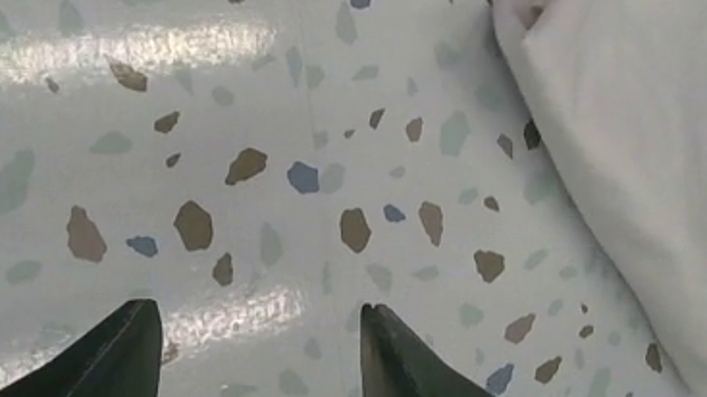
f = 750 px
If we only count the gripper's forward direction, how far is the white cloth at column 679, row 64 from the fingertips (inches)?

Close to 8.3 in.

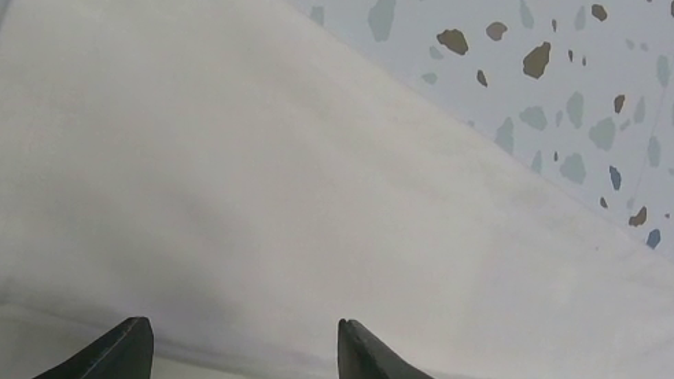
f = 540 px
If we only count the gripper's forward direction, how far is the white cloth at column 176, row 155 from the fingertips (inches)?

Close to 2.7 in.

